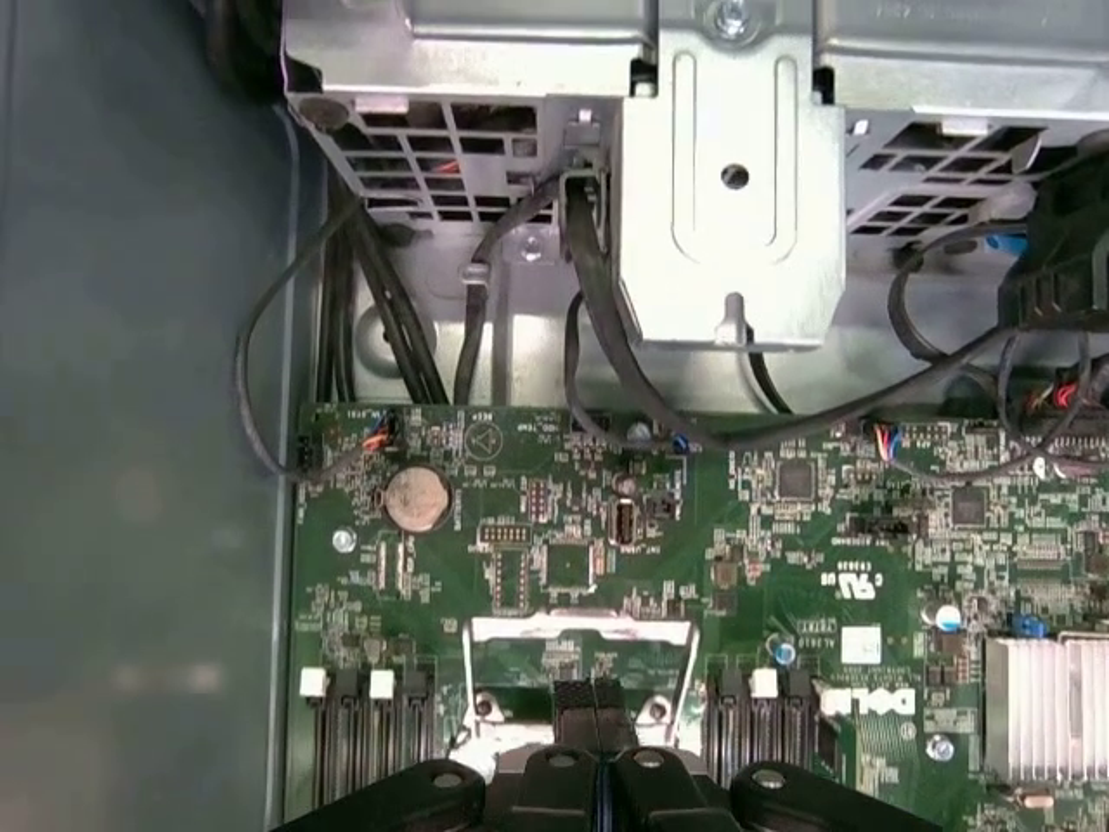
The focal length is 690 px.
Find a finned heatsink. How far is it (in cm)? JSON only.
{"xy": [1049, 702], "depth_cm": 21.2}
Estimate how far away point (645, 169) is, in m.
0.145
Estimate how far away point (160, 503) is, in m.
0.147
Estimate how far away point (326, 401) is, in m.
0.232
